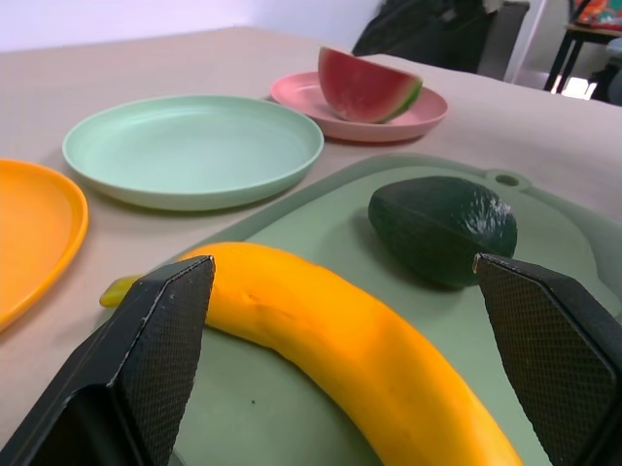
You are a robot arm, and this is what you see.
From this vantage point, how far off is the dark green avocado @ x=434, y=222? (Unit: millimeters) 189mm
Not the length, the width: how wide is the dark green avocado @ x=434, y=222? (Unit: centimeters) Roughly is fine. 8cm
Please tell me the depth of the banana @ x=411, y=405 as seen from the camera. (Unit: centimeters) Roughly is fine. 12cm
